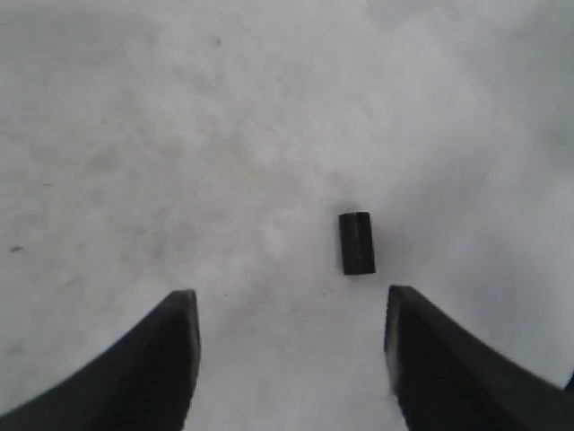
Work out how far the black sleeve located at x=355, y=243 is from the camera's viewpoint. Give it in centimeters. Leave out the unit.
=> 25.5
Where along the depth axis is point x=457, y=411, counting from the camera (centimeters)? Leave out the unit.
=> 8.0
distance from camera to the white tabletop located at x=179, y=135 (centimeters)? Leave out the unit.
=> 25.3
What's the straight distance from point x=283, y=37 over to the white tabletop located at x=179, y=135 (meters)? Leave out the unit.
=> 0.096
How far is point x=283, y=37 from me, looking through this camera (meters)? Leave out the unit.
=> 0.287
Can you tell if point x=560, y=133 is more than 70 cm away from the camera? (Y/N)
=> N
